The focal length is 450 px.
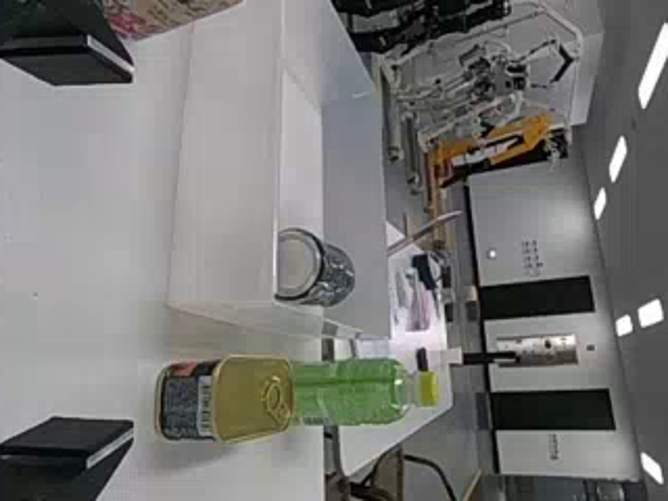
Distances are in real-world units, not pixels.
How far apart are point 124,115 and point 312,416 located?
0.29 m

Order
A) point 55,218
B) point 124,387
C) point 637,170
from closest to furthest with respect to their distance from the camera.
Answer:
point 55,218 < point 124,387 < point 637,170

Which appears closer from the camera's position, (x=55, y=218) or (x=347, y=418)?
(x=55, y=218)

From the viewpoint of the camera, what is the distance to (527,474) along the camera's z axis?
6732 millimetres

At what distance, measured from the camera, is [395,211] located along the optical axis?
4.09 metres

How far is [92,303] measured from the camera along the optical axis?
266 mm

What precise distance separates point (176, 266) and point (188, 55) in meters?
0.18

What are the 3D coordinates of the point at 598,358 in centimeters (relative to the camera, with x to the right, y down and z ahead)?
(394.5, 160.8, 657.6)

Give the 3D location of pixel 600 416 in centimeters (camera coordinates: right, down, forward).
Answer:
(390.8, 244.0, 645.6)

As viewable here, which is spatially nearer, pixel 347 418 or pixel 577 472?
pixel 347 418

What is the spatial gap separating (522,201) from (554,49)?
4.04 metres

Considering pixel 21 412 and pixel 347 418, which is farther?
pixel 347 418

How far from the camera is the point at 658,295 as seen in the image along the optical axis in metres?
4.93

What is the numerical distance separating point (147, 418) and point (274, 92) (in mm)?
234

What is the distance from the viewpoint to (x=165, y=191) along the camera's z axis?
1.099 feet

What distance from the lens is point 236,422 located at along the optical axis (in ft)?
0.99

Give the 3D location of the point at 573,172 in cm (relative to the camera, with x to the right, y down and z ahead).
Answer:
(382.5, -125.5, 706.2)

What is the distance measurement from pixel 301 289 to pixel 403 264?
1.02 meters

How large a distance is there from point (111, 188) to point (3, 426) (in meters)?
0.14

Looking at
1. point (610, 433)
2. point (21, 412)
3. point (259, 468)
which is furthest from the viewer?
point (610, 433)

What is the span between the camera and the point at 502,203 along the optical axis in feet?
24.43

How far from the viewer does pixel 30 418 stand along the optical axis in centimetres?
22.6

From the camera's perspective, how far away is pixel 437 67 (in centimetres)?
459.6
